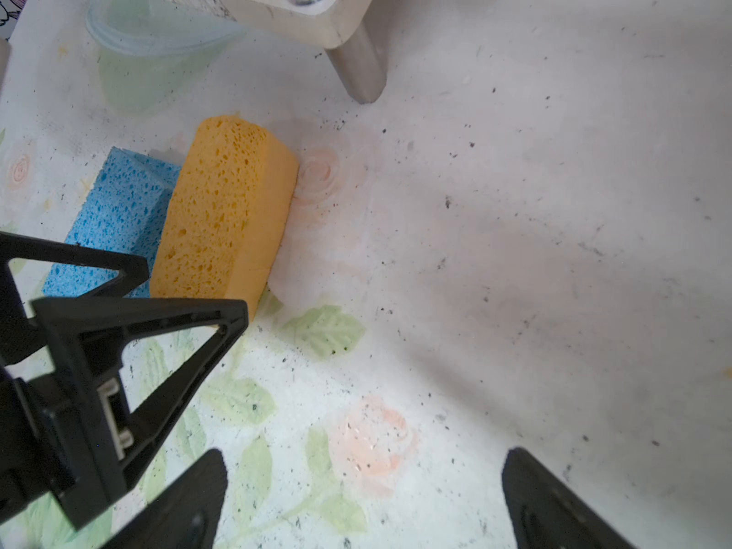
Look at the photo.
Would a 30 cm advance of the TCP along its approach vector fall short of the blue sponge at column 121, row 218?
No
What direction, left or right, puts the gripper in line with the blue sponge at column 121, row 218?
Left
how much up/down does the arm need to go, in the end effector's frame, to face the blue sponge at column 121, row 218 straight on
Measure in cm.
Up: 3.3 cm
